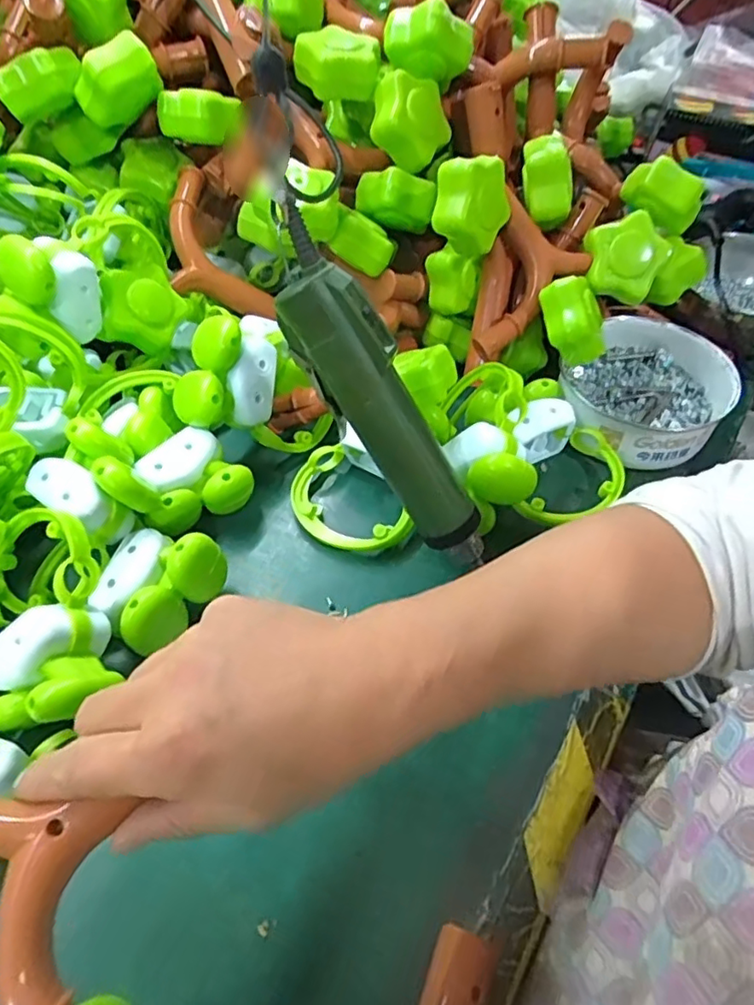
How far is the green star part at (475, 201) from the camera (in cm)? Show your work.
Edges: (472, 157), (472, 258)
Physical span across the view ≈ 7.8 cm
Span in the image = 258 − 157 = 101 px
Focal length ≈ 610 px
Distance from the camera = focal length × physical span / span in the image = 610 × 7.8 / 101 = 47.1 cm
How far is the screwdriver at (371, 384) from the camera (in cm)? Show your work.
Edges: (281, 207), (478, 524)
Physical span across the view ≈ 22.6 cm
Span in the image = √((478 − 281)² + (524 − 207)²) = 373 px
Distance from the camera = focal length × physical span / span in the image = 610 × 22.6 / 373 = 37.0 cm
